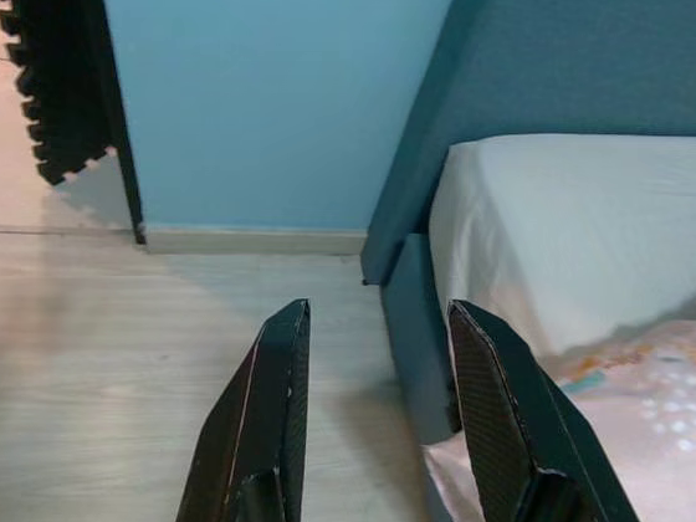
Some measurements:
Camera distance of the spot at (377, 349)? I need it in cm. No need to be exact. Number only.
93
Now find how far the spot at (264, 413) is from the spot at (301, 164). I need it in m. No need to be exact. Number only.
0.77
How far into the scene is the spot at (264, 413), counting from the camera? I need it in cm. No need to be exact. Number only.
7
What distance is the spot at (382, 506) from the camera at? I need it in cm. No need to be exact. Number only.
81
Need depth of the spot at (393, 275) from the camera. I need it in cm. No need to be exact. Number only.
89
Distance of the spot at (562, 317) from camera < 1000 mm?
yes
